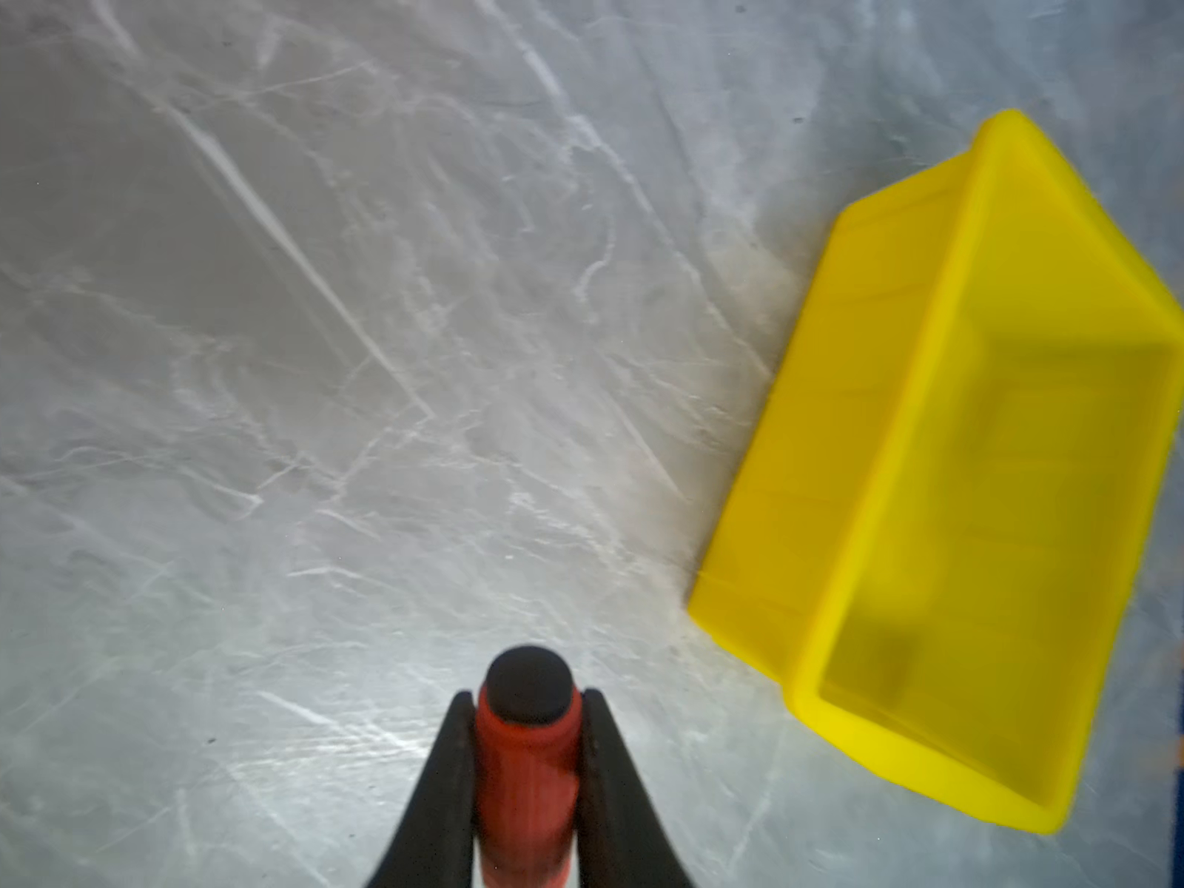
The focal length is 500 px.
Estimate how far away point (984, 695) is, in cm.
25.6
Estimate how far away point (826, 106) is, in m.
0.266
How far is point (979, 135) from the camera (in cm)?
19.8
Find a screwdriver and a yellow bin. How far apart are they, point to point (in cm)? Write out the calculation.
Screwdriver: pixel (529, 775), depth ≈ 7.1 cm
Yellow bin: pixel (951, 460), depth ≈ 29.7 cm
Gap across the image ≈ 25.3 cm
Depth gap = 29.7 - 7.1 = 22.6 cm
Distance = √(gap across the image² + depth gap²) = √(25.3² + 22.6²) = 33.9 cm
